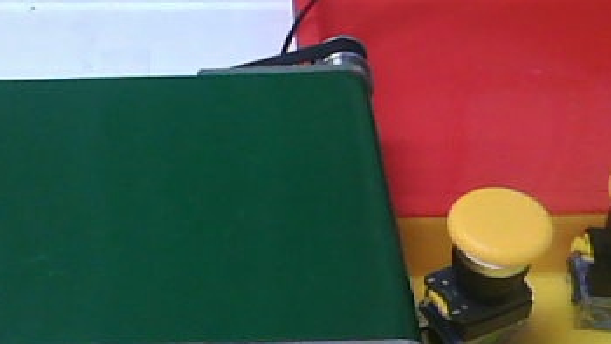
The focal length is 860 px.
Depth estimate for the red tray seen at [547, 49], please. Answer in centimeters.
roughly 51.1 cm
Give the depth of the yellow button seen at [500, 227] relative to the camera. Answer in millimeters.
roughly 316 mm
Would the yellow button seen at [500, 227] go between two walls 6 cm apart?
yes
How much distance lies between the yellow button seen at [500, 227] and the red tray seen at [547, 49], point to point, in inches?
roughly 9.5 in
